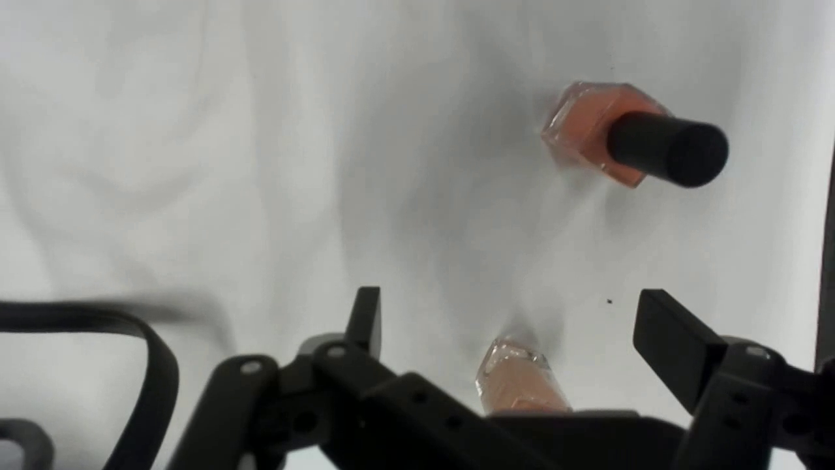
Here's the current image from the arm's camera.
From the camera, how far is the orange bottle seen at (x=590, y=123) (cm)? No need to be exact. About 16 cm.
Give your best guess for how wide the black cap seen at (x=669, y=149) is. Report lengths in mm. About 17 mm.
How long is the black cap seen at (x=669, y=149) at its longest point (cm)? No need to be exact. About 4 cm.
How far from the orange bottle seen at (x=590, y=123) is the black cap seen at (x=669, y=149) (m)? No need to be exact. About 0.04 m.
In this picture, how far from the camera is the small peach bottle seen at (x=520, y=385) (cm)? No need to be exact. About 20 cm.
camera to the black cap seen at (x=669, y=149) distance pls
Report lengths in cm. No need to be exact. About 13 cm.
